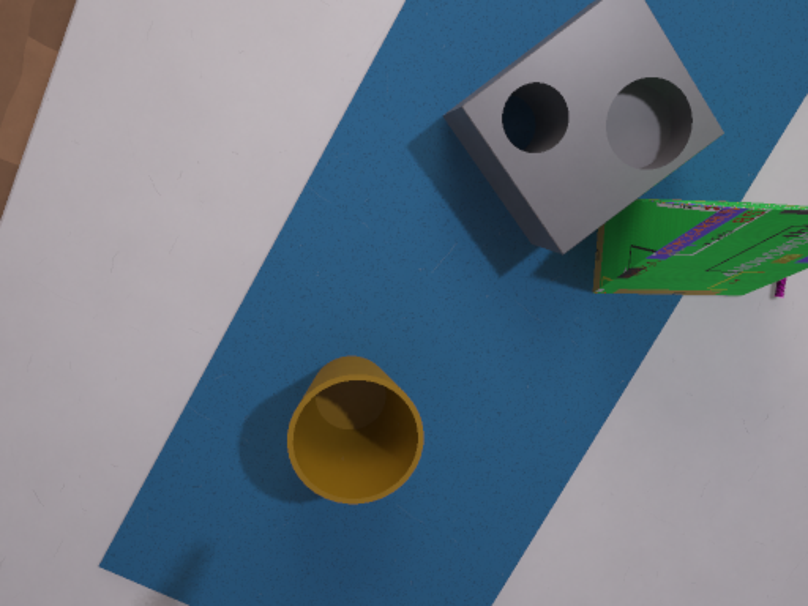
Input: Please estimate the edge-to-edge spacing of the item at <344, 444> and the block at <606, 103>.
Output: roughly 11.3 cm
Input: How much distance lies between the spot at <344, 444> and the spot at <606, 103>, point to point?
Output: roughly 24.3 cm
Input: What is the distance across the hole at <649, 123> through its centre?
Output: roughly 4.8 cm
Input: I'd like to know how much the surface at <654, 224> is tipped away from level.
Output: roughly 90°
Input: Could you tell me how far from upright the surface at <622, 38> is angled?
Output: roughly 90°
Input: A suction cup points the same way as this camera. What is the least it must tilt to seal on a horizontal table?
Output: roughly 12°
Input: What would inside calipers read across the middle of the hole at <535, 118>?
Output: roughly 3.6 cm
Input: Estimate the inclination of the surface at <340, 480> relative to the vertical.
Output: roughly 8°
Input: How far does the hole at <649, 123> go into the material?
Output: roughly 2.3 cm
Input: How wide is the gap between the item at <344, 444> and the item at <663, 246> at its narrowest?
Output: roughly 14.0 cm
